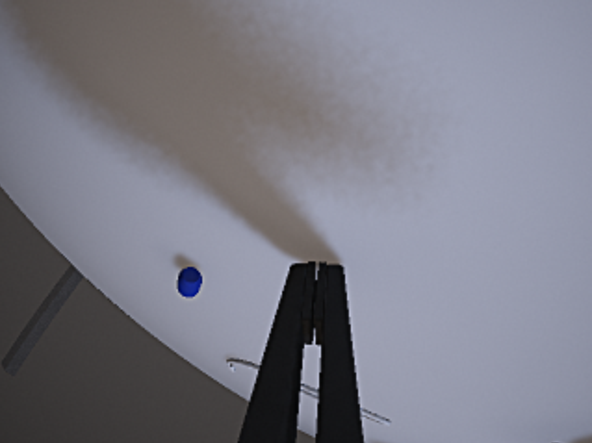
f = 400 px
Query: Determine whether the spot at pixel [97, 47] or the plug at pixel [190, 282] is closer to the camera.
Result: the spot at pixel [97, 47]
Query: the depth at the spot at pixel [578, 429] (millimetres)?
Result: about 139 millimetres
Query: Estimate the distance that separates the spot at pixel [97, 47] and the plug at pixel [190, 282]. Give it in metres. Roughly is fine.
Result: about 0.10 metres
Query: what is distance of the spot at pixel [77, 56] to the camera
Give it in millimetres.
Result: about 84 millimetres
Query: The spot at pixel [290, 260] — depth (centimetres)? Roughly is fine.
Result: about 11 centimetres
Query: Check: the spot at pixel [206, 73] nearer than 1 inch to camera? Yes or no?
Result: no
